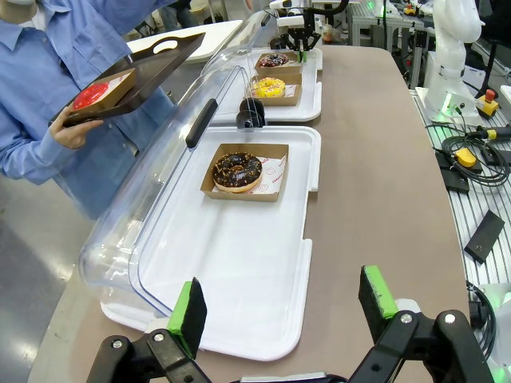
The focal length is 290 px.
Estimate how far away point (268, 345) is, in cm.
32.3
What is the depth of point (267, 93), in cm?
70.4
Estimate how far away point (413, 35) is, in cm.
189.5
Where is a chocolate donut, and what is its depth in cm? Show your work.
Location: (238, 171)
Edges: (212, 172), (261, 172)
Span in pixels = 261 - 212 = 49 px
True span ≈ 9.0 cm
Distance = focal length · true span / span in pixels = 290 · 9.0 / 49 = 53.3 cm
